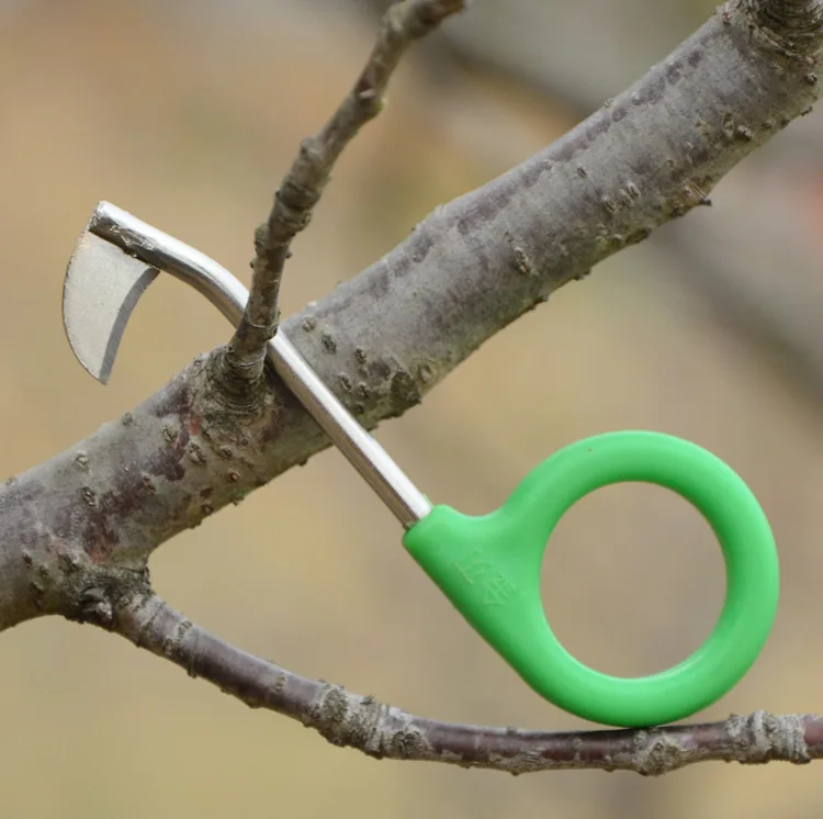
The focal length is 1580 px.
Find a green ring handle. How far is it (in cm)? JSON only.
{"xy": [521, 542], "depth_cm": 20.3}
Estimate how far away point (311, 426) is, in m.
0.204
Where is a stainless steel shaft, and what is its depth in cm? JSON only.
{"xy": [277, 354], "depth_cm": 19.8}
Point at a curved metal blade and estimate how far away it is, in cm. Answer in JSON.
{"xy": [100, 300], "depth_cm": 20.2}
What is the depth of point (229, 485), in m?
0.206
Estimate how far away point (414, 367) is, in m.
0.206
